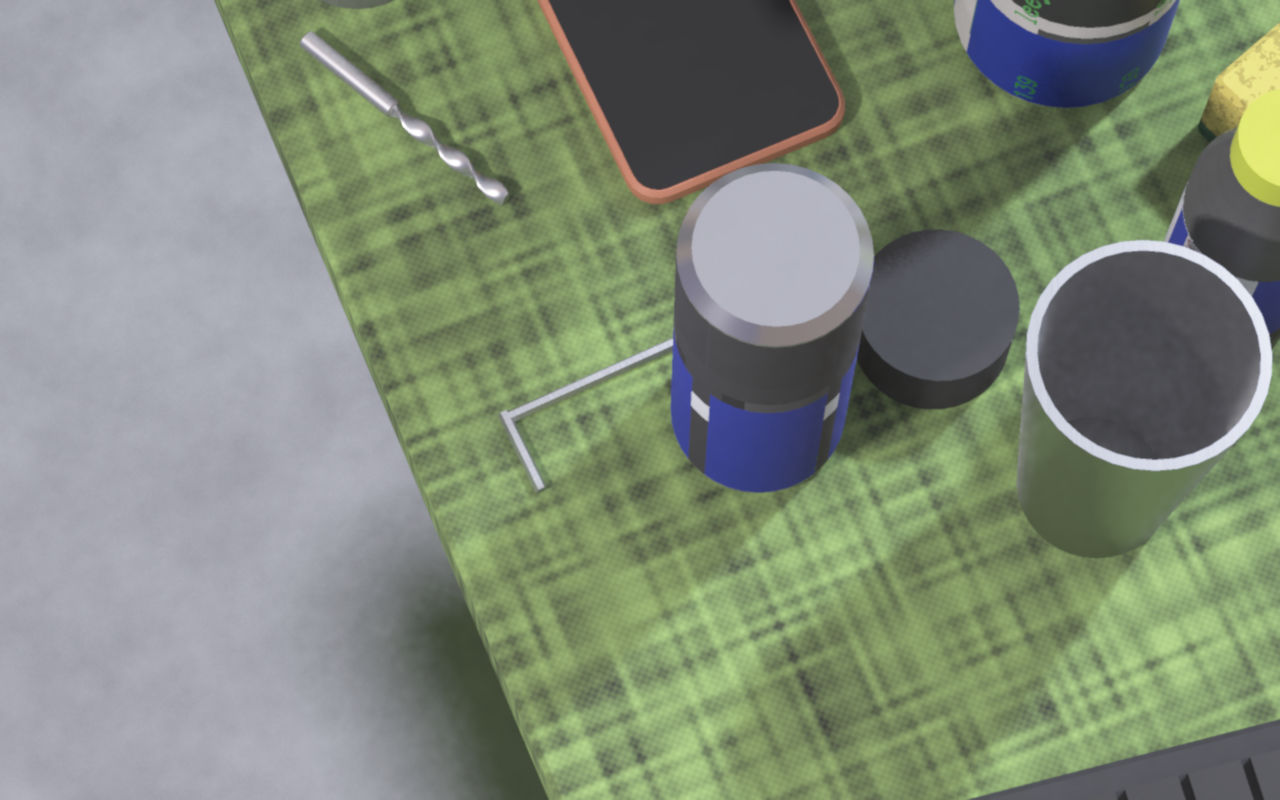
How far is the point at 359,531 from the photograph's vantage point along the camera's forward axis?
1.672 metres

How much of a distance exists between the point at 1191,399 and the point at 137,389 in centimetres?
85.8

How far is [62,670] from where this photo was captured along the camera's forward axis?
164.7 centimetres

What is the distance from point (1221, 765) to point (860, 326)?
0.563ft

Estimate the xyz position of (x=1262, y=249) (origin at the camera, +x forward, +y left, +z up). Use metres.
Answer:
(0.919, -0.175, 0.042)

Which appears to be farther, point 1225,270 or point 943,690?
point 943,690

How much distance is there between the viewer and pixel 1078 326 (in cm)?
93.2

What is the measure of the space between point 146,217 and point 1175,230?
0.881 metres

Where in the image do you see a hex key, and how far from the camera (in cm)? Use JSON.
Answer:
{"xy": [563, 394], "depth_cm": 99.9}

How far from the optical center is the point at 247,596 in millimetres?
1661

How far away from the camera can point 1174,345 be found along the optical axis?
3.081 feet

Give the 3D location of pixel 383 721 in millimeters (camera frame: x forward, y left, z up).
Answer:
(1639, 128, -161)

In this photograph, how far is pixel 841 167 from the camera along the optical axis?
40.50 inches

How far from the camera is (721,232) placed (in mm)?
876

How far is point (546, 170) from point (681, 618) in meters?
0.152

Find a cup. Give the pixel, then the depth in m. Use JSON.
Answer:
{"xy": [1133, 391], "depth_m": 0.975}

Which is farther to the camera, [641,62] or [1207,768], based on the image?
[641,62]

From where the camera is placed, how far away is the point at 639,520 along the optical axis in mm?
989

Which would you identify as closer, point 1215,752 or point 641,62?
point 1215,752
